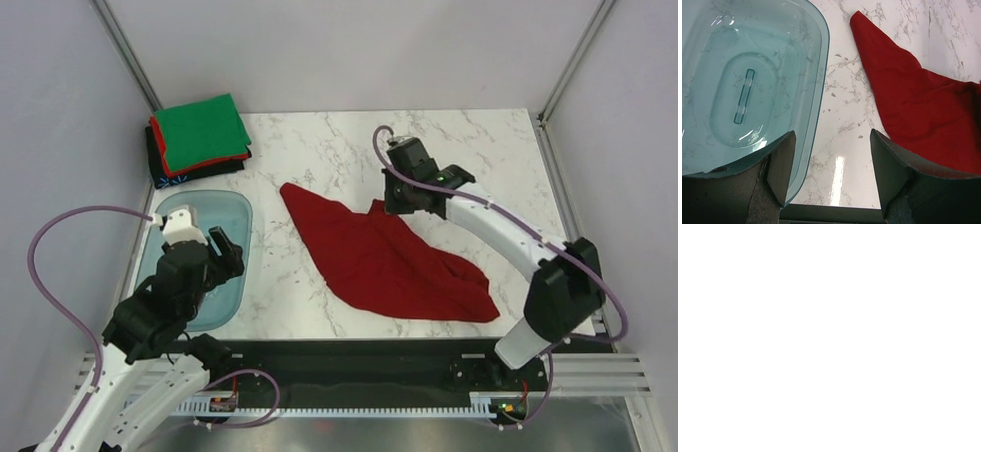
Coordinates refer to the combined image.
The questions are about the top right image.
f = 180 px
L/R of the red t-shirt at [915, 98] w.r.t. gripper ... right
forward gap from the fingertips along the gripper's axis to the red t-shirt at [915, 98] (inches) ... 8.4
